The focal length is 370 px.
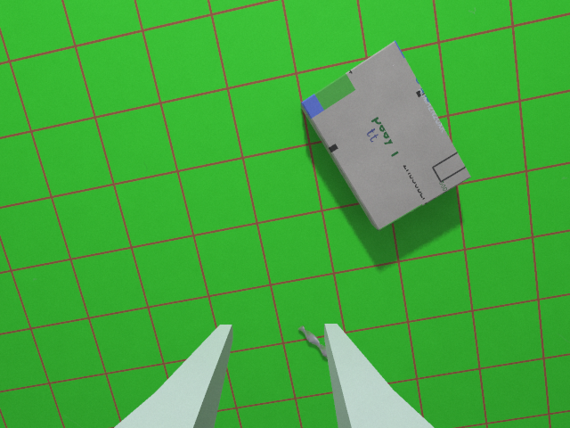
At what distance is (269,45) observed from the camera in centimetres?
22.6

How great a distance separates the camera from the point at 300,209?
243mm

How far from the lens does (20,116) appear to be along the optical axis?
9.39 inches

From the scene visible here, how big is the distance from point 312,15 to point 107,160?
0.513 feet

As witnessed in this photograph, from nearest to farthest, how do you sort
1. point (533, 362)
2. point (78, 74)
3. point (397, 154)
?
point (397, 154) → point (78, 74) → point (533, 362)

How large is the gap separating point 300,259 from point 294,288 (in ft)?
0.069

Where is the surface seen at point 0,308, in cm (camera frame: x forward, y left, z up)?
(26.2, 19.9, -6.6)

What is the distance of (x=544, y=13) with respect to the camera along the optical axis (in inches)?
8.61

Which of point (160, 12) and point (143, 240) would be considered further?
point (143, 240)

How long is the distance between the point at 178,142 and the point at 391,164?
0.132 m

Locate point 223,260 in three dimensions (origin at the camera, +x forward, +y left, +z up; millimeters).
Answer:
(251, 41, -31)

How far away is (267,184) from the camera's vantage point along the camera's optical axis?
241 millimetres

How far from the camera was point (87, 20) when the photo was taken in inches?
8.94

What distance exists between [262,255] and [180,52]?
0.137 metres

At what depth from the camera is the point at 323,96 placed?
8.19 inches

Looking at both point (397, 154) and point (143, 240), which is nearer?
point (397, 154)

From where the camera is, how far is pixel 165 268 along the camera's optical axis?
253 millimetres
